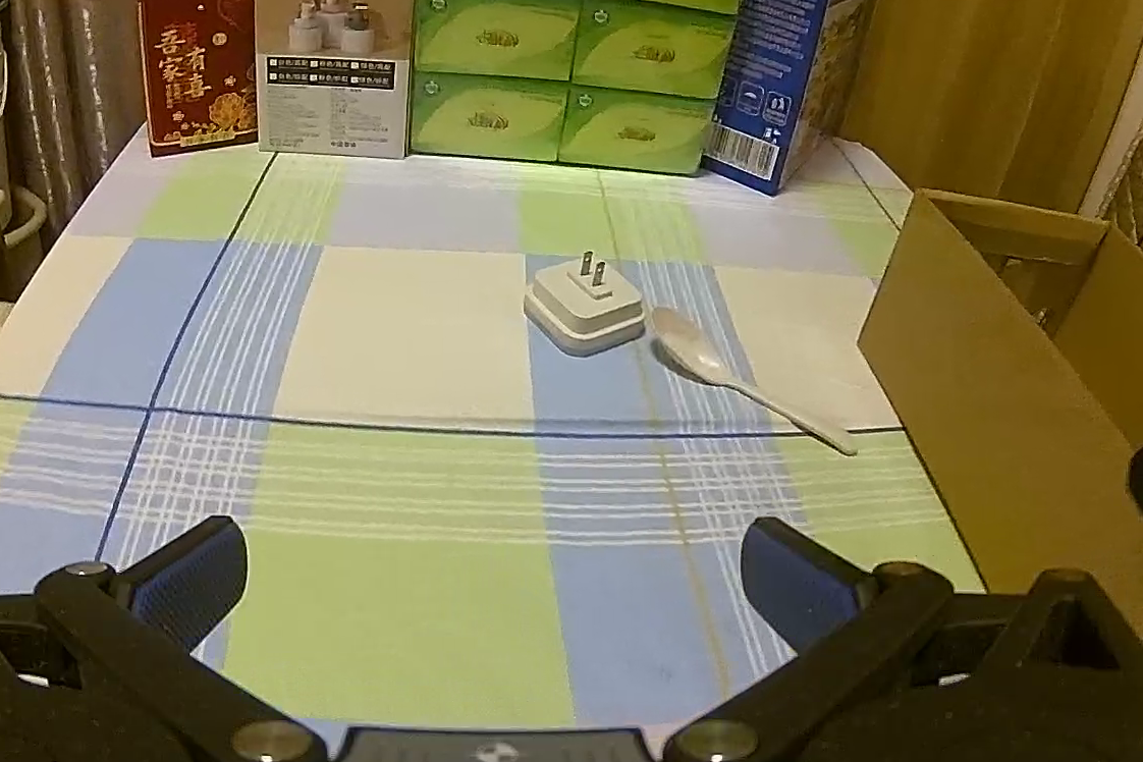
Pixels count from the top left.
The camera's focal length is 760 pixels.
Seen from the camera, does reaching the white plug adapter from its left put the hand between the red packet at (196, 19) and the white plug adapter?
Yes.
Trimming the image from the top edge downward, which of the white plug adapter or the red packet at (196, 19) stays visible longer?
The white plug adapter.
If the arm is centered on the white plug adapter and needs to be centered on the red packet at (196, 19), does it move left or right in the camera view?
Left.
For a narrow frame that holds only half the photo, left or right, which half should go in so the part of the matt brown cardboard box at (1028, 346) is included?
Right.
For a grab at the centre of this view, which way would the grab be too far relative to the matt brown cardboard box at (1028, 346), left or right?
Left.
